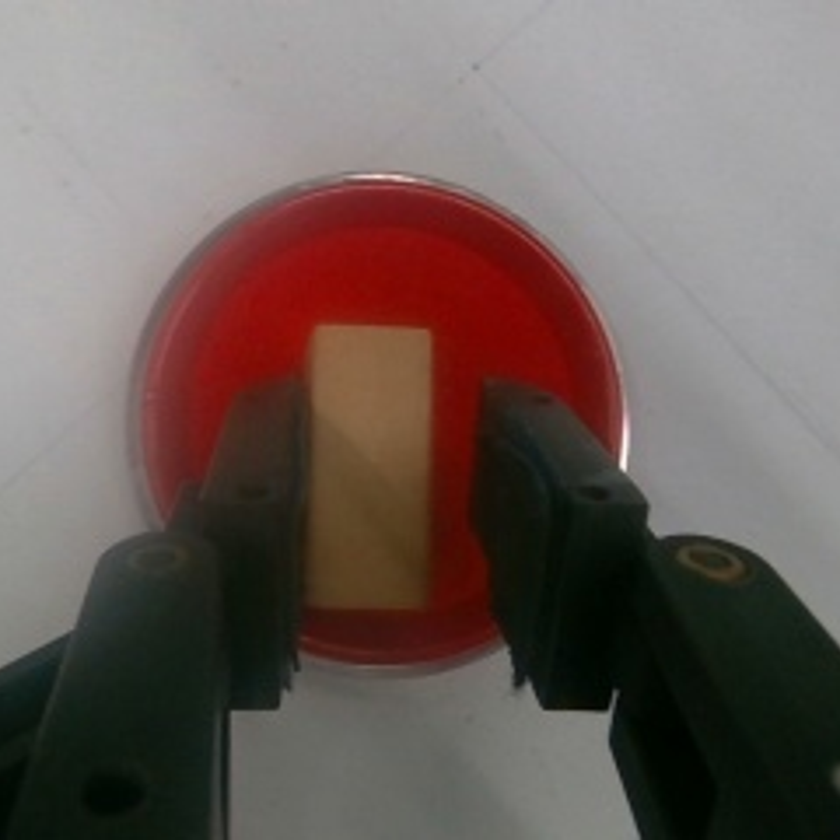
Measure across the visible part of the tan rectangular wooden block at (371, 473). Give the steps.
Real span ≈ 3.5 cm
Edge pixels: (371, 327), (371, 607)
Apparent span = 607 − 327 = 280 px
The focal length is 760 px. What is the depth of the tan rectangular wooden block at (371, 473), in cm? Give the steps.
Depth = focal length × real span / apparent span = 760 × 3.5 / 280 = 9.5 cm
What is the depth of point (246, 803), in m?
0.129
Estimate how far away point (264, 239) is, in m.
0.122
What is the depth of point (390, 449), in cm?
9.6
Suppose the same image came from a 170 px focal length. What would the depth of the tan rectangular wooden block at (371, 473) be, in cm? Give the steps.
Depth = focal length × real span / apparent span = 170 × 3.5 / 280 = 2.1 cm
